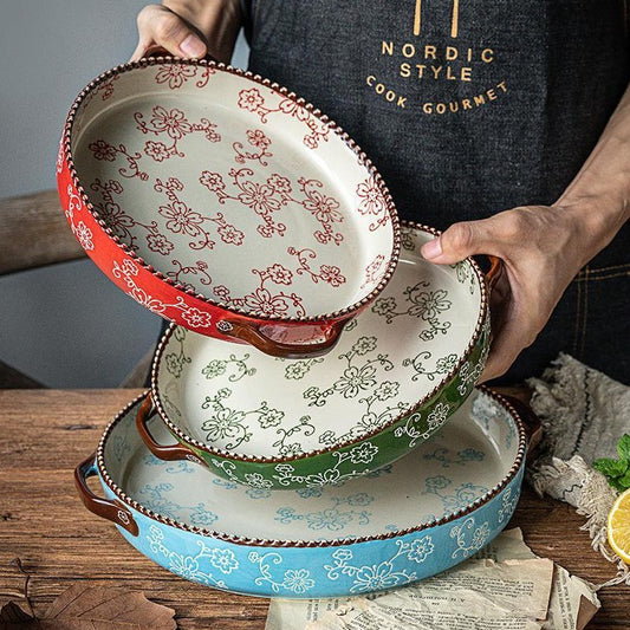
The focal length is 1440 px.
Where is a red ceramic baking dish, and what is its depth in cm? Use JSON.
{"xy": [225, 203], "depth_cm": 96.5}
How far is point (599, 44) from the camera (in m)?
1.13
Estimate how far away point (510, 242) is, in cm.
99.4
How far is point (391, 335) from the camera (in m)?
1.04
